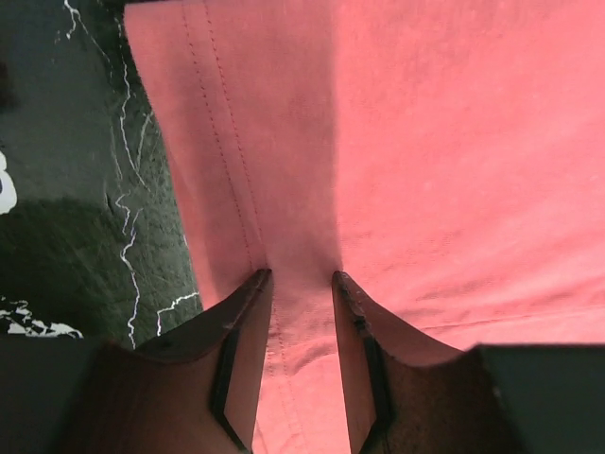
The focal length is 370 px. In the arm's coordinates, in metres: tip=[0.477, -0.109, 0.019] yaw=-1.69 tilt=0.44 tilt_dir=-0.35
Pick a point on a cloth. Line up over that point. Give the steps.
Cloth: pixel (410, 146)
Going straight down, the gripper lands at: (298, 274)
Gap right in the picture ≈ 0.040 m
Gap up in the picture ≈ 0.053 m
Picture right, in the arm's axes = (cos(yaw), sin(yaw)) = (cos(-1.69), sin(-1.69)) = (-0.119, -0.993)
Picture up, in the arm's axes = (-sin(yaw), cos(yaw)) = (0.993, -0.119)
Move = gap right * picture right + gap up * picture up = 0.040 * (-0.119, -0.993) + 0.053 * (0.993, -0.119) = (0.048, -0.046) m
Target = tip + move = (0.477, -0.109) + (0.048, -0.046) = (0.525, -0.155) m
Length of the move = sqrt(0.048^2 + (-0.046)^2) = 0.066 m
Already lined up (within 0.02 m)? 0.066 >= 0.02, so no
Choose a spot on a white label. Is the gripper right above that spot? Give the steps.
White label: pixel (7, 188)
Going straight down, the gripper lands at: (298, 274)
Gap right in the picture ≈ -0.102 m
Gap up in the picture ≈ 0.039 m
Picture right, in the arm's axes = (cos(yaw), sin(yaw)) = (cos(-1.69), sin(-1.69)) = (-0.119, -0.993)
Picture up, in the arm's axes = (-sin(yaw), cos(yaw)) = (0.993, -0.119)
Move = gap right * picture right + gap up * picture up = -0.102 * (-0.119, -0.993) + 0.039 * (0.993, -0.119) = (0.051, 0.097) m
Target = tip + move = (0.477, -0.109) + (0.051, 0.097) = (0.528, -0.012) m
Length of the move = sqrt(0.051^2 + 0.097^2) = 0.110 m
Lined up (within 0.02 m)? 0.110 >= 0.02, so no
